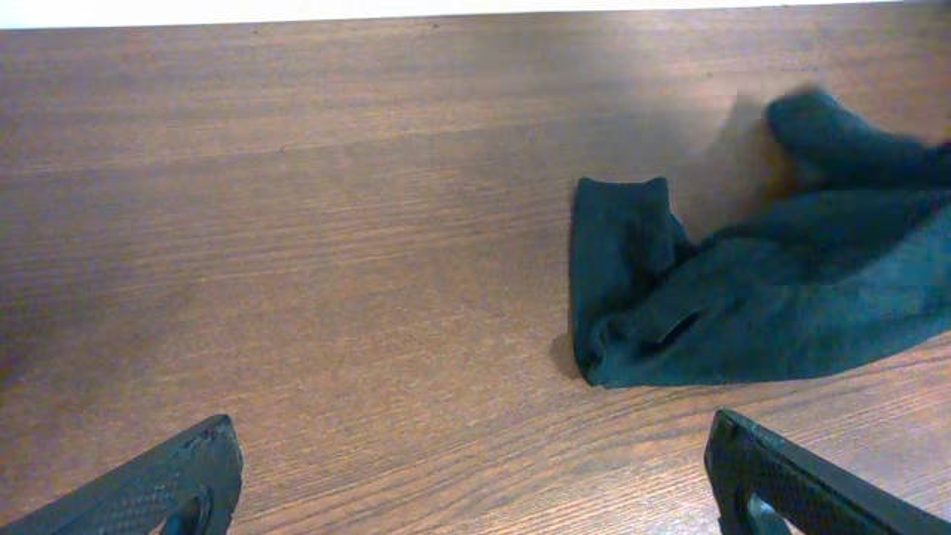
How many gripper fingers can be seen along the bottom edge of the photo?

Two gripper fingers

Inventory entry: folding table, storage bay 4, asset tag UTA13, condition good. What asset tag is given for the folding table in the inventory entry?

UTA13

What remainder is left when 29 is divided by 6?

The remainder is 5, because 6 times 4 is 24 and 29 minus 24 is 5.

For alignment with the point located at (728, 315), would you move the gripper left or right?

right

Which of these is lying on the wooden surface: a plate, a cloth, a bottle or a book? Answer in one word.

Cloth

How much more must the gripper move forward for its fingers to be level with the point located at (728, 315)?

about 0.215 m

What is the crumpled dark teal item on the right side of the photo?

It is a piece of dark teal fabric, though exactly what kind is hard to tell.

